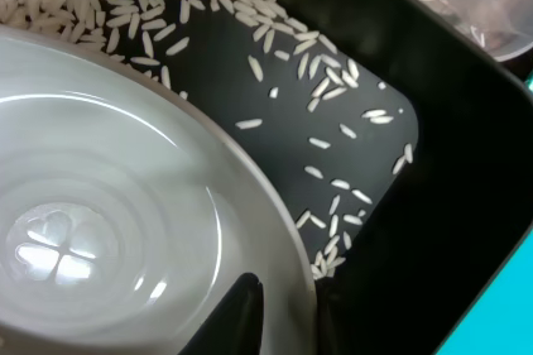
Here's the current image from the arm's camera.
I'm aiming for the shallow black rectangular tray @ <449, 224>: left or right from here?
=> Right.
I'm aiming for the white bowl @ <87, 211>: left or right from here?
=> Left.
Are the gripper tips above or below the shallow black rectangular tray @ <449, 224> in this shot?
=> Below.
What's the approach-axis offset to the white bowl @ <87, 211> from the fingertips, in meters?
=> Roughly 0.021m.
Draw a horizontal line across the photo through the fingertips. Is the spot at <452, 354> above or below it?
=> Below.
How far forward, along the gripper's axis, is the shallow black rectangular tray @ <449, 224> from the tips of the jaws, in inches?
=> Roughly 0.7in.
